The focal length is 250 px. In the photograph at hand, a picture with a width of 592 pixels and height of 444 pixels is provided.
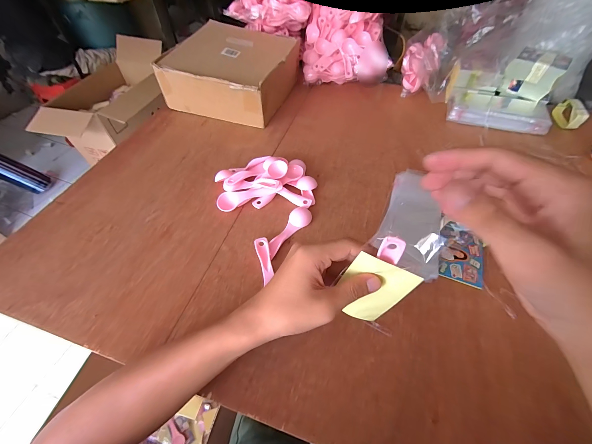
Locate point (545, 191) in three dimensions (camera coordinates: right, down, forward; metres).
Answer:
(0.147, -0.018, 0.149)

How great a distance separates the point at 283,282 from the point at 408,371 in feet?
0.652

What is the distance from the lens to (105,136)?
1.756 m

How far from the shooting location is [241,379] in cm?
29.3

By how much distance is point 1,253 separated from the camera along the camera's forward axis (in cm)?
40.8

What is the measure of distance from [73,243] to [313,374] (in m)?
0.430

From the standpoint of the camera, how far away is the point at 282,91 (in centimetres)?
64.3

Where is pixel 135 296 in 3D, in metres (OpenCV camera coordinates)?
(-0.228, 0.105, 0.359)

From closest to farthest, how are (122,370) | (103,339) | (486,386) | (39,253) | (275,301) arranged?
(275,301)
(122,370)
(486,386)
(103,339)
(39,253)

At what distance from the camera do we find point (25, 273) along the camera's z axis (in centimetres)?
38.5

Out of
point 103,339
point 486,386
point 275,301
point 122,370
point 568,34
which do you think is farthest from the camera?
point 568,34

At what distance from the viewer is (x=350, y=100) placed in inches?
26.79

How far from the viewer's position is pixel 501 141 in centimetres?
56.7

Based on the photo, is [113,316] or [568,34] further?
[568,34]

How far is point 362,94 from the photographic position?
700 mm

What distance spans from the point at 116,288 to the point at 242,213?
0.698ft

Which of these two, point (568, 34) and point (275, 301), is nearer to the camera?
point (275, 301)

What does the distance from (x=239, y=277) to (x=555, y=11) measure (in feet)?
2.702

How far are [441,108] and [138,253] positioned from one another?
0.744 meters

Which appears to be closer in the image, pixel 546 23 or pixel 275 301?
pixel 275 301

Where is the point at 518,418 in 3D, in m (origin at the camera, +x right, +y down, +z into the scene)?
(0.238, 0.210, 0.269)

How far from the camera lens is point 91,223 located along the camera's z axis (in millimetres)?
434

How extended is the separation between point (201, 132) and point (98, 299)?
398 millimetres
